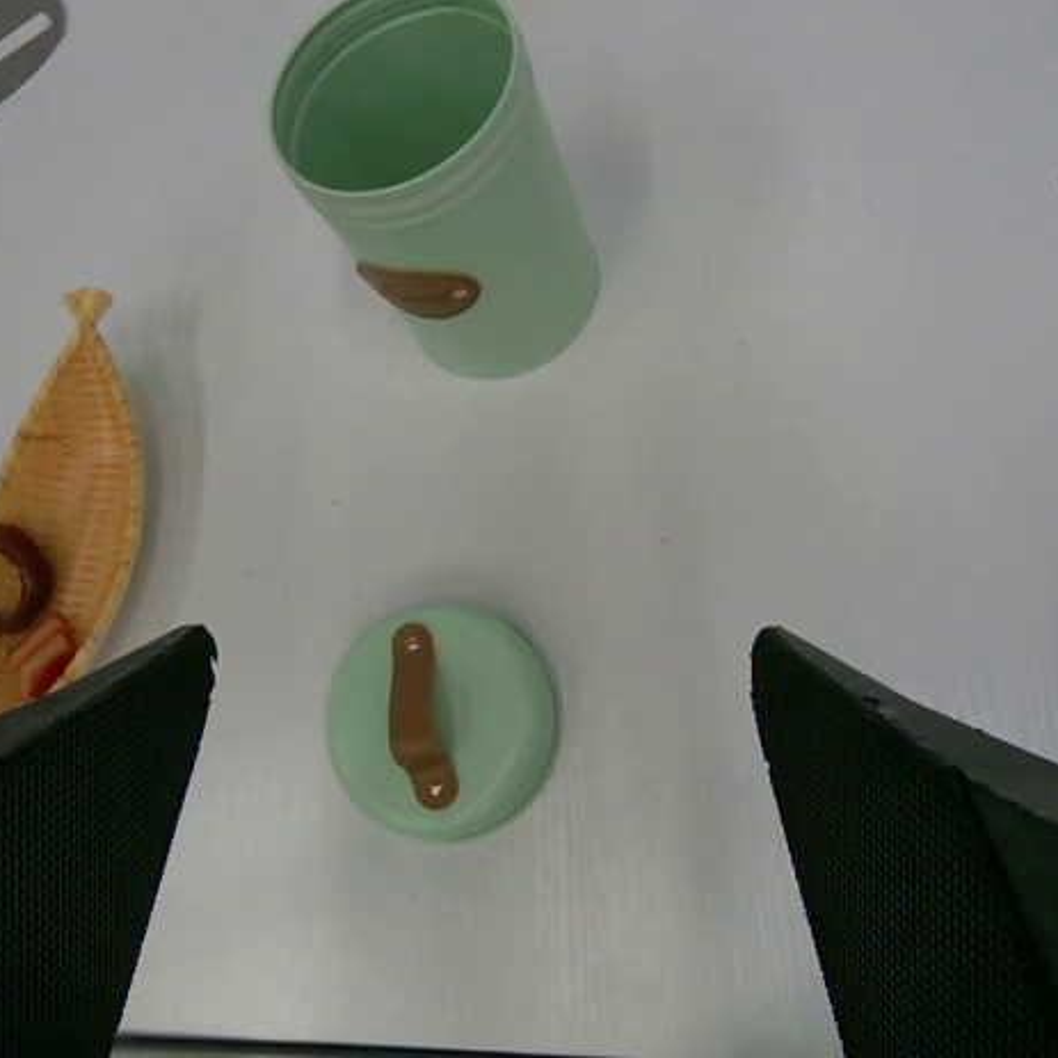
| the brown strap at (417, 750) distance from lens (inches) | 15 |
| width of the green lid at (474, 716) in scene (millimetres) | 107 |
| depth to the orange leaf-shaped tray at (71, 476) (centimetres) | 51 |
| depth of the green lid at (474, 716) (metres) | 0.39 |
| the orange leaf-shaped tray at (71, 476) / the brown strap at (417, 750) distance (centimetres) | 28 |
